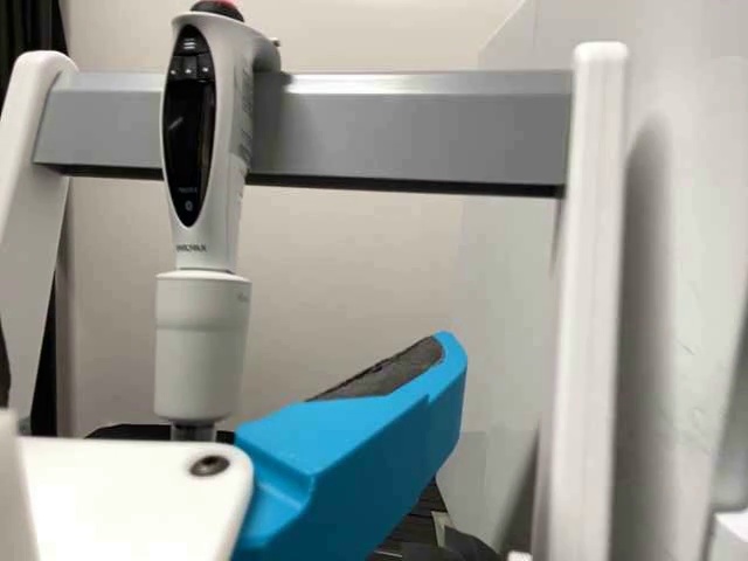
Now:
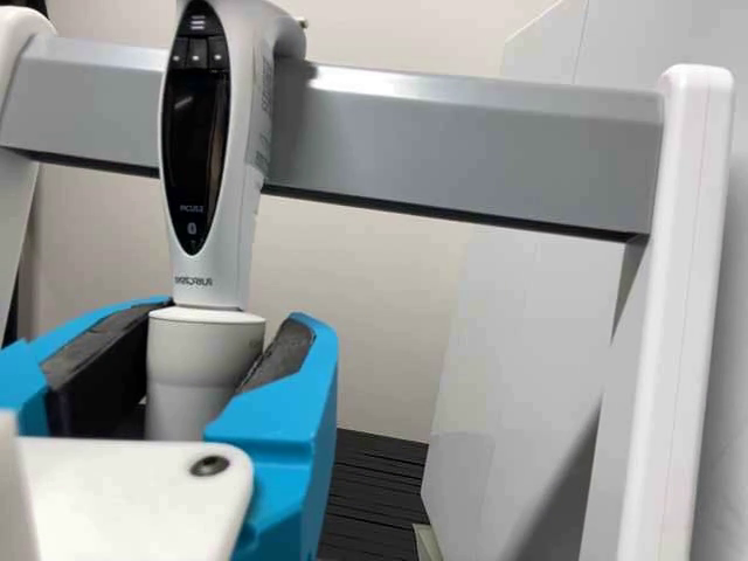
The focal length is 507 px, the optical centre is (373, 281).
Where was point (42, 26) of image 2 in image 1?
[67, 65]
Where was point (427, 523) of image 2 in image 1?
[444, 510]
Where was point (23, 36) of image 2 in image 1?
[52, 74]
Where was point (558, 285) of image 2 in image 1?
[528, 257]
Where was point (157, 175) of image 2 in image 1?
[162, 174]
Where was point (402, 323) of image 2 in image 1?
[414, 328]
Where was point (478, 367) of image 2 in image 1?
[473, 347]
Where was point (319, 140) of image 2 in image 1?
[294, 134]
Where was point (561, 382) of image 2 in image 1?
[536, 341]
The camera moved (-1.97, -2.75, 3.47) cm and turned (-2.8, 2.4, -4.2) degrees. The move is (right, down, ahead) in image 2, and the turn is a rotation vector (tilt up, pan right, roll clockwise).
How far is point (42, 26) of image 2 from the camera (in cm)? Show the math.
Same point in image 1: (67, 65)
Lens distortion: small
Without the rotation = (67, 65) rotated by (2.8, -2.4, 4.2) degrees = (48, 5)
Disparity in y = 5 − 26 = -21 px
Pixels from centre = 5 − 281 = -276 px
Depth = (focal length × move down − pixels from centre × move ahead) / disparity = (507 × (-2.75) − (-276) × 3.47) / (-21) = (-1394.25 − (-957.72)) / (-21) = -436.53 / (-21) = 20.8 cm
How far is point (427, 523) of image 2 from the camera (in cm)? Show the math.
Same point in image 1: (444, 510)
Lens distortion: small
Without the rotation = (444, 510) rotated by (2.8, -2.4, 4.2) degrees = (406, 484)
Disparity in y = 484 − 523 = -39 px
Pixels from centre = 484 − 281 = 203 px
Depth = (focal length × move down − pixels from centre × move ahead) / disparity = (507 × (-2.75) − 203 × 3.47) / (-39) = (-1394.25 − 704.41) / (-39) = -2098.66 / (-39) = 53.8 cm
